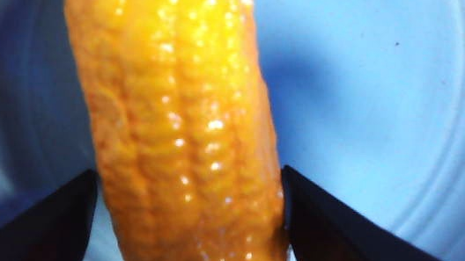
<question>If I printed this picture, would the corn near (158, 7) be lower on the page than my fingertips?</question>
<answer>no</answer>
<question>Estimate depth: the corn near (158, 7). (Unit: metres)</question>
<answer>0.084 m</answer>
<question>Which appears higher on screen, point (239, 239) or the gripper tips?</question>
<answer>the gripper tips</answer>
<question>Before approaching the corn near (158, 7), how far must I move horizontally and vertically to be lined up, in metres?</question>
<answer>left: 0.007 m, up: 0.056 m</answer>
